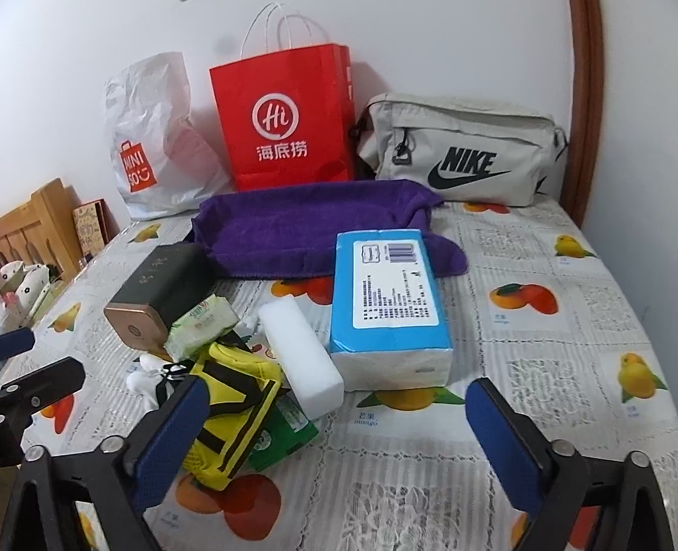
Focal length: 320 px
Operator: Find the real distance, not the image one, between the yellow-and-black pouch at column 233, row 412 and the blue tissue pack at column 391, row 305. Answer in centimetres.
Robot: Approximately 14.1 centimetres
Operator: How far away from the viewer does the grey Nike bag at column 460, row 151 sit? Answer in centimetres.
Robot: Approximately 45.3 centimetres
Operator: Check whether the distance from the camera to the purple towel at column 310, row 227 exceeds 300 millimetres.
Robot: Yes
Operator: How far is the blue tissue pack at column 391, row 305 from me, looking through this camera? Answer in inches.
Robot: Approximately 9.5 inches
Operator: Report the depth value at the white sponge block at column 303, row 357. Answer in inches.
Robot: Approximately 7.8 inches
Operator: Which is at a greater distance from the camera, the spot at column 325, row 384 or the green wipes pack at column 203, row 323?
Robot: The green wipes pack at column 203, row 323
